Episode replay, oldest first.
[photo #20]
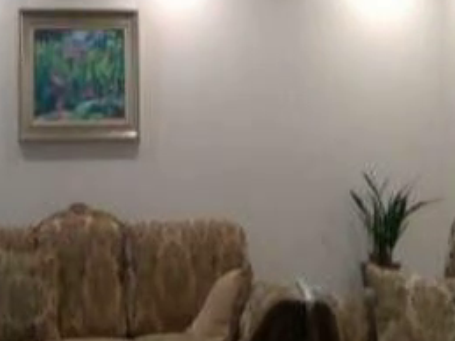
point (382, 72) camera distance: 4.24 meters.
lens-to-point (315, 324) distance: 2.92 meters.
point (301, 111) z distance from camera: 4.05 meters.
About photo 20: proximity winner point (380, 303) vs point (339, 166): Point (380, 303).
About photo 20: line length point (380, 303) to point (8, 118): 2.34 meters.
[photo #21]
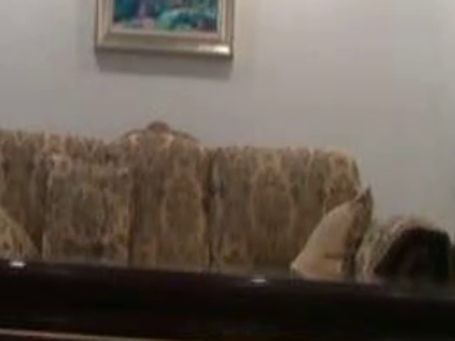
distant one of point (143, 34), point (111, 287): Point (143, 34).
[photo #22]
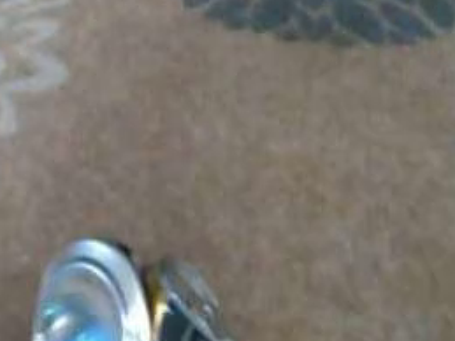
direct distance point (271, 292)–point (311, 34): 0.20 meters.
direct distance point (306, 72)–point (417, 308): 0.16 meters.
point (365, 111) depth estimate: 0.40 meters.
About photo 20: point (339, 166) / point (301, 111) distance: 0.39 meters.
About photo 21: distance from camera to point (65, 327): 1.08 meters.
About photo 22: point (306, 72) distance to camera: 0.42 meters.
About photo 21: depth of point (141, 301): 1.10 meters.
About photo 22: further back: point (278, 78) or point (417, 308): Point (278, 78).
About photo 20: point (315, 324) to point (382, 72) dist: 1.81 meters.
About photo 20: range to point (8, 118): 3.50 meters.
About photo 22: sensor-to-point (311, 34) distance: 0.46 meters.
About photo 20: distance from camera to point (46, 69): 3.57 meters.
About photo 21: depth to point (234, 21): 3.31 meters.
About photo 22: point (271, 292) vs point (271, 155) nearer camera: Point (271, 292).
